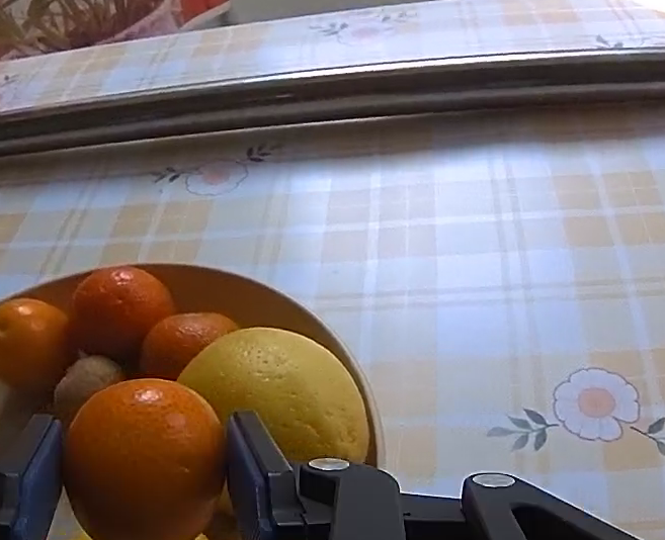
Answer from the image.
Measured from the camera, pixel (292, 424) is 19.7 centimeters away.
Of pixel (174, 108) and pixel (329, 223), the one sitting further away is pixel (174, 108).
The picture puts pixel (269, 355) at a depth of 21.1 centimeters.
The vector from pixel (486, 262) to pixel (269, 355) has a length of 12.2 centimeters.
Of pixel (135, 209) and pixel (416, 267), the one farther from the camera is pixel (135, 209).
